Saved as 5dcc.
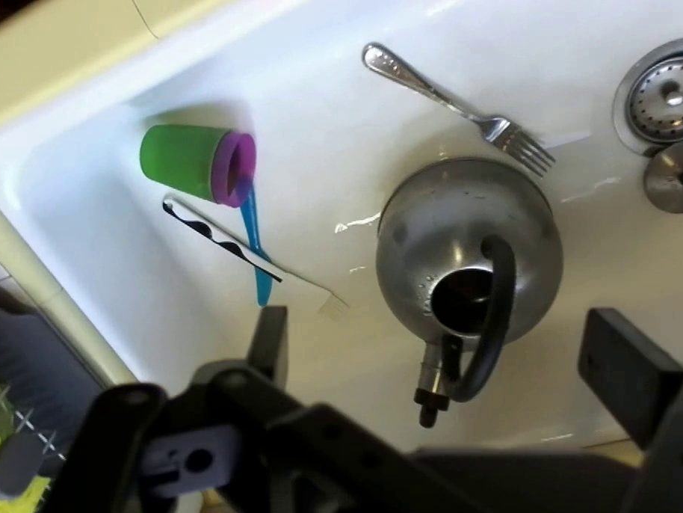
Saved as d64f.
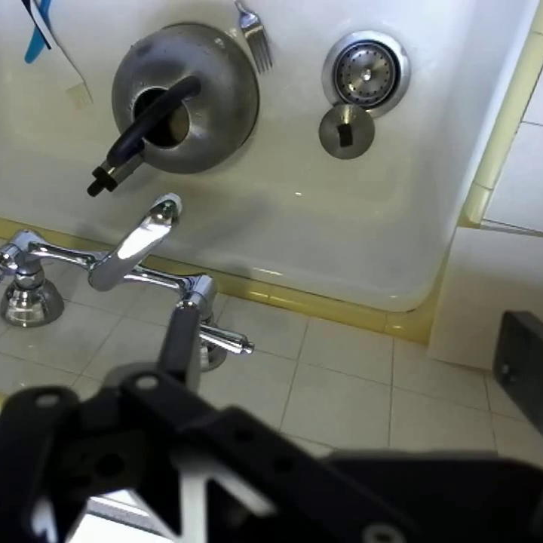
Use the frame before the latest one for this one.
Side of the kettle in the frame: right.
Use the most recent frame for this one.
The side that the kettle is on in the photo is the left.
